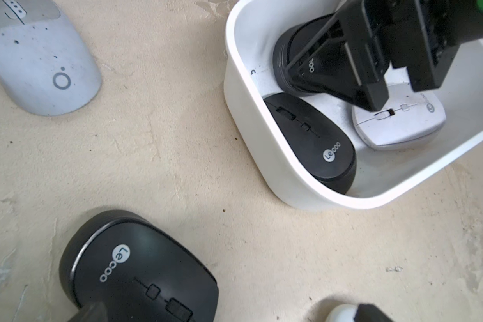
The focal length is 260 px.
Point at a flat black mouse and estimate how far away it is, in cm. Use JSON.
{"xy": [313, 147], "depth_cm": 19.5}
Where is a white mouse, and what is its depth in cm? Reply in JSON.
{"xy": [401, 123], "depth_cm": 23.3}
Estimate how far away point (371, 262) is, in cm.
21.0
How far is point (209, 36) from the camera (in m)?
0.251
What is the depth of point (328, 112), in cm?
24.8
